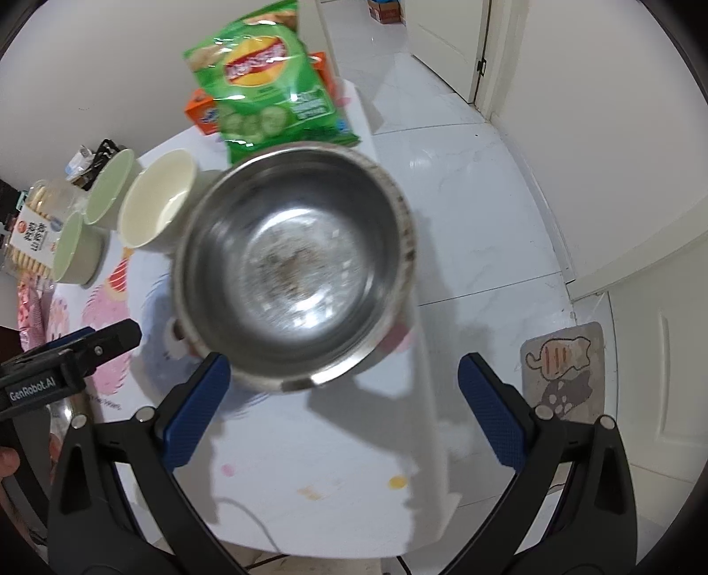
From where this photo was taken, how far away is the spot at (148, 308), in meters? Return JSON.
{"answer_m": 0.252}
the camera and the spot at (387, 302) less than 0.21 m apart? Return JSON.
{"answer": true}
Measure the straight-line distance from the spot at (257, 255) to the mat seen at (562, 367). (Unit: meters) Return JSON.
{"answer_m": 1.075}
